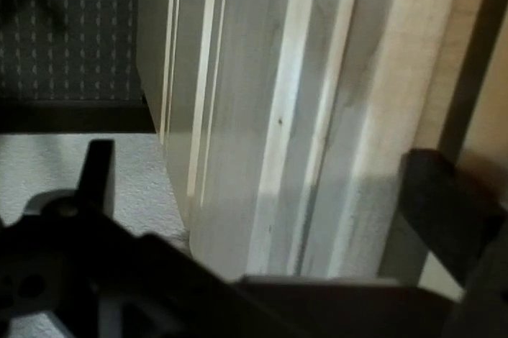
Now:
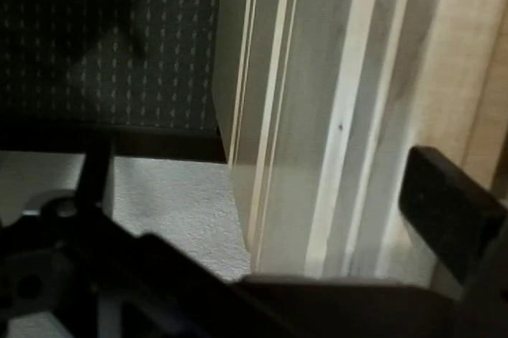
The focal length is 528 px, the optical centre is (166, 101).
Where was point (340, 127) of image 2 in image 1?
[280, 122]
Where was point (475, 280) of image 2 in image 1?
on the gripper
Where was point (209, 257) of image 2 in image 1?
[146, 230]
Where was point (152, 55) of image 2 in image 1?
[73, 27]
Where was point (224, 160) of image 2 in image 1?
[153, 132]
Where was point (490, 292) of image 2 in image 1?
on the gripper
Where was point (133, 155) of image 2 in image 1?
[59, 131]
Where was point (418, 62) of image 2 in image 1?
[366, 74]
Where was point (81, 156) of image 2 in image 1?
[6, 136]
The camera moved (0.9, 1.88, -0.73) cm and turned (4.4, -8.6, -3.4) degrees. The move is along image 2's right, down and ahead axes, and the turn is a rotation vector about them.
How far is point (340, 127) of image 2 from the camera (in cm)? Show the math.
Match in image 1: (280, 122)
Lens distortion: small
Without the rotation = (280, 122) rotated by (-4.4, 8.6, 3.4) degrees = (365, 174)
Shift in y = 174 − 127 = 47 px
Pixels from centre = 174 − 101 = 73 px
Depth = (focal length × move down − pixels from centre × move ahead) ÷ shift = (528 × 1.88 − 73 × (-0.73)) ÷ 47 = (992.64 − (-53.29)) ÷ 47 = 1045.93 ÷ 47 = 22.3 cm
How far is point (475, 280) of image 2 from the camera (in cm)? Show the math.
Match in image 1: it moves with the camera, so can't triangulate
Depth ≈ 9.0 cm
